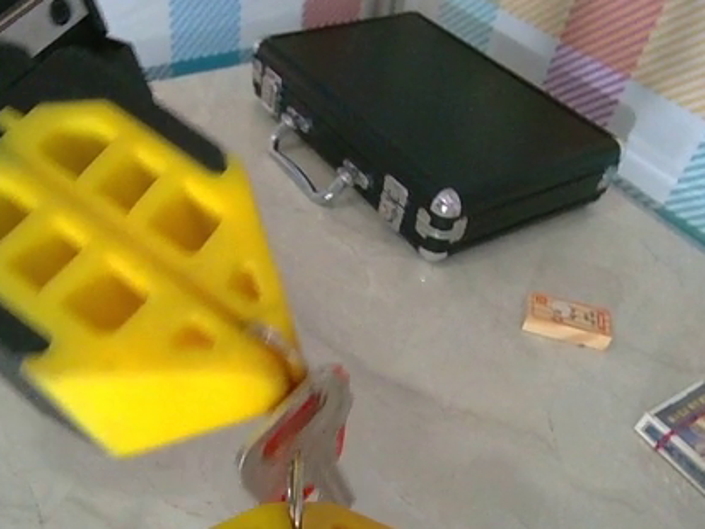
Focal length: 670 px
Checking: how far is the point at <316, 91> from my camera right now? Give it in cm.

~59.0 centimetres

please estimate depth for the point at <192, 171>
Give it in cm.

~11.2 centimetres

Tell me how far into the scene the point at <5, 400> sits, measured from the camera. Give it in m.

~0.384 metres

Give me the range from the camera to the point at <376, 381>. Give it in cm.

~44.1 centimetres

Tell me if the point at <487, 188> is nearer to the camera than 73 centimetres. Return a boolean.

true

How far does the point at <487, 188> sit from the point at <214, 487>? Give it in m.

~0.290 metres

